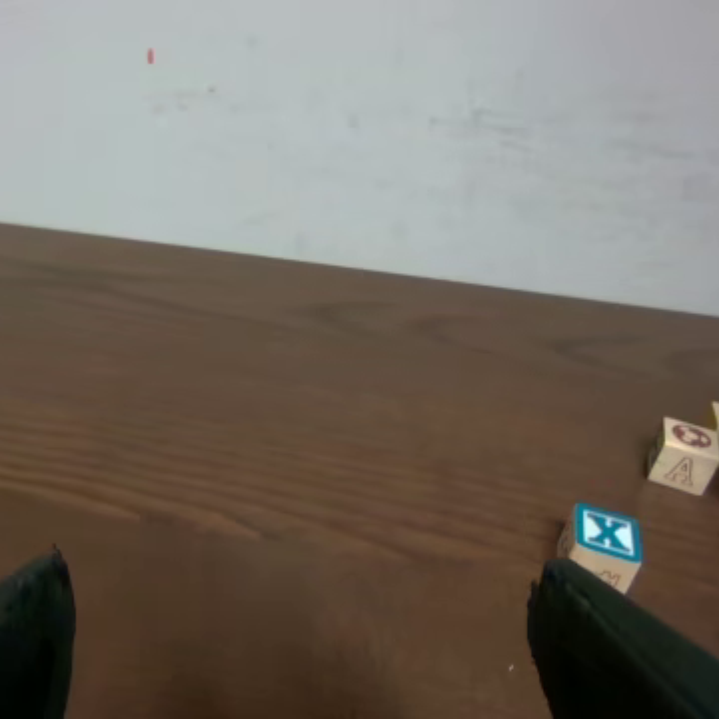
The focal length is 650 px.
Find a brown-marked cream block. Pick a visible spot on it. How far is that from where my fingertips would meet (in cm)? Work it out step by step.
Where the fingertips would meet: pixel (298, 590), depth ~ 9.5 cm
Brown-marked cream block: pixel (684, 460), depth ~ 37.0 cm
Forward = object depth - fingertip depth = 37.0 - 9.5 = 27.5 cm
Right of the fingertips ~ 21.8 cm
Down from the fingertips ~ 2.4 cm
Total distance = sqrt(forward**2 + right**2 + down**2) = sqrt(27.5**2 + 21.8**2 + 2.4**2) = 35.2 cm
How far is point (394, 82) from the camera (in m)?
0.533
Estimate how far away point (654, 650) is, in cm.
6.7
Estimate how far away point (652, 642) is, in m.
0.068
